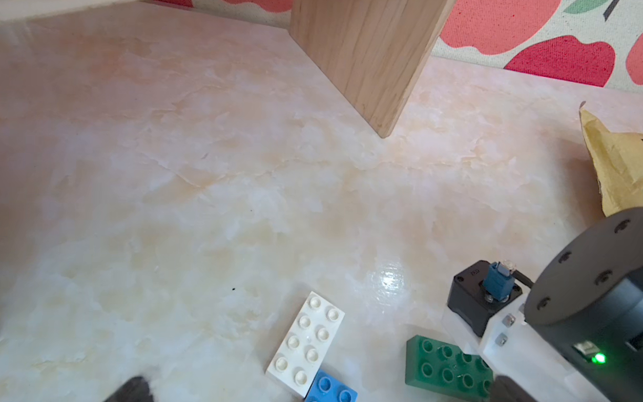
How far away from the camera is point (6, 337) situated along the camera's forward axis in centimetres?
24.5

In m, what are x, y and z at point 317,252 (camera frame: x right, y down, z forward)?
(-0.004, 0.043, 0.322)

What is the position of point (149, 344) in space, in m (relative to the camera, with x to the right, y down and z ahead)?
(-0.125, 0.098, 0.260)

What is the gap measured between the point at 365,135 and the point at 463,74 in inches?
8.34

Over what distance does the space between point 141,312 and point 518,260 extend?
0.349 meters

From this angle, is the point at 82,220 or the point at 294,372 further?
the point at 82,220

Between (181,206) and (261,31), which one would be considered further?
(261,31)

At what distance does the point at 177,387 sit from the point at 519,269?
1.058 ft

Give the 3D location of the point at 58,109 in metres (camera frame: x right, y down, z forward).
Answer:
(-0.261, -0.085, 0.349)

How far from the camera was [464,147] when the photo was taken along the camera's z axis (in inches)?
16.98

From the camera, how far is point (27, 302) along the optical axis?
10.18 inches

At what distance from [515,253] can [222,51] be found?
15.80 inches

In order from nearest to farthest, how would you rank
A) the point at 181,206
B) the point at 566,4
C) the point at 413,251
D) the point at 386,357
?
the point at 386,357, the point at 181,206, the point at 413,251, the point at 566,4

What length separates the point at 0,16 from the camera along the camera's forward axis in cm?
11.7

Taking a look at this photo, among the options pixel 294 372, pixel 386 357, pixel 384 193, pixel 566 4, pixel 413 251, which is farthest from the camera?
pixel 566 4

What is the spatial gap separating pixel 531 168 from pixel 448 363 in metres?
0.276

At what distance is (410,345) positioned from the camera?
0.945ft

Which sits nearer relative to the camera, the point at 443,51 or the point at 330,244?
the point at 330,244

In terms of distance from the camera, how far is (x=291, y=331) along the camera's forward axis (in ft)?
0.866

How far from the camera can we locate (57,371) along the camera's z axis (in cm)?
24.1

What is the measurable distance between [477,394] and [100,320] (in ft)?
0.931

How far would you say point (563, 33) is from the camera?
0.529 meters

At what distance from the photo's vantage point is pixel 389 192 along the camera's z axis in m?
0.373
